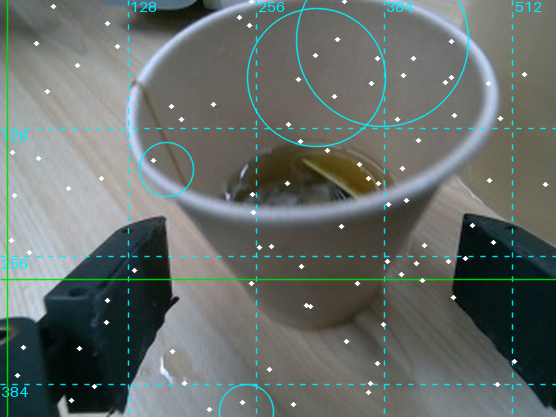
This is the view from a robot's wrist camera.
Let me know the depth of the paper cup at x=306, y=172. 12.8 centimetres
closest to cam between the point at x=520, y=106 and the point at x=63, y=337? The point at x=63, y=337
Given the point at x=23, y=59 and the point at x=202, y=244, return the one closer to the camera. The point at x=202, y=244
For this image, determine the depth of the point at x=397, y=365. 12.1 centimetres
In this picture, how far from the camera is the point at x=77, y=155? 18.9 centimetres
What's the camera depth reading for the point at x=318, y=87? 11.8 centimetres
